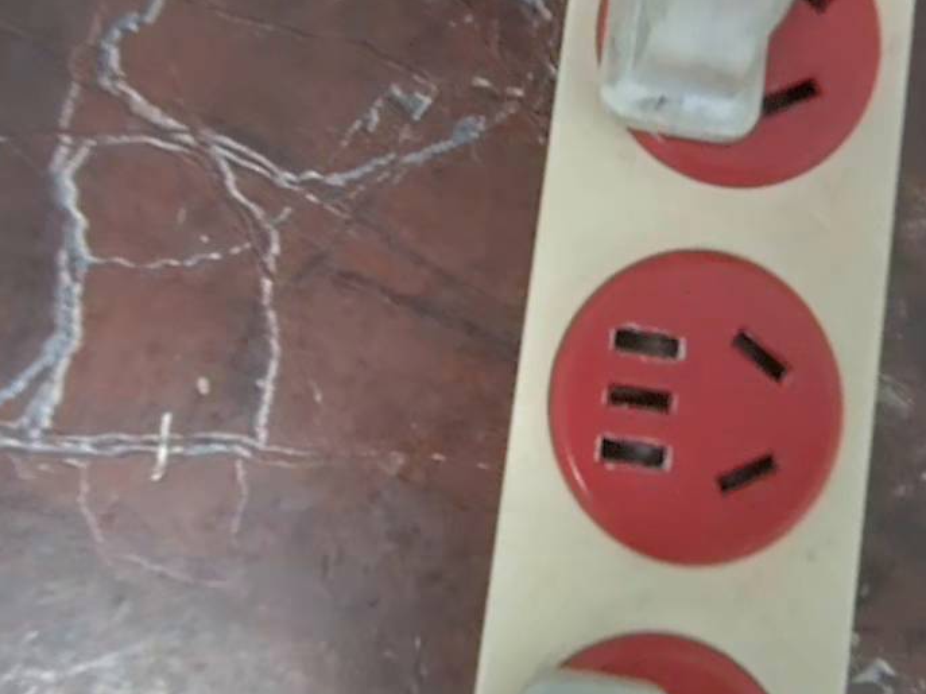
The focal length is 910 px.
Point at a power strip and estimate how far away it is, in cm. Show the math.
Pixel: (582, 592)
Opposite edges: (545, 175), (892, 211)
Apparent size = sqrt((892 - 545)**2 + (211 - 175)**2) = 349 px
Real size ~ 4.4 cm
Distance = focal length * real size / apparent size = 910 * 4.4 / 349 = 11.5 cm
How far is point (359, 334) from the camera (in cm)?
14.1
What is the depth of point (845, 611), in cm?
11.2
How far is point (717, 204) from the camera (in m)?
0.115
